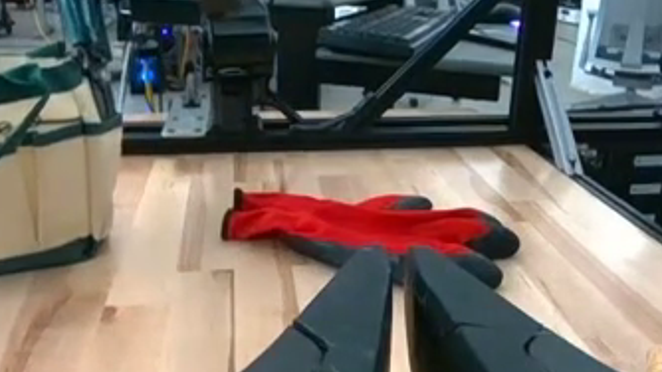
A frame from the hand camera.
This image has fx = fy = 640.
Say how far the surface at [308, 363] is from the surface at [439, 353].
It's about 0.02 m.

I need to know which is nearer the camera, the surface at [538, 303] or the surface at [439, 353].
The nearer one is the surface at [439, 353].

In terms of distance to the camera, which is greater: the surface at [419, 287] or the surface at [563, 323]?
The surface at [563, 323] is more distant.

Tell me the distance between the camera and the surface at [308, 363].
Estimated at 0.07 m.

